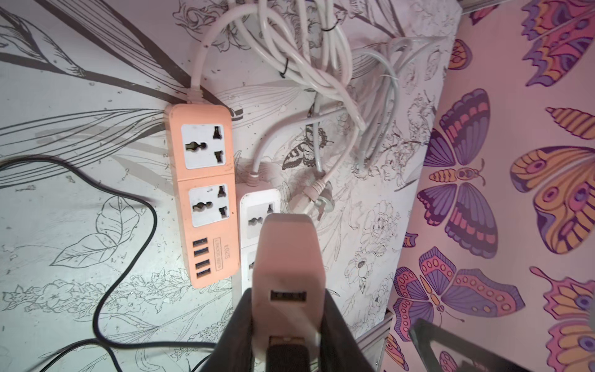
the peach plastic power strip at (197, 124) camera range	0.169m
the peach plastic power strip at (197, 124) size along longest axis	0.158m
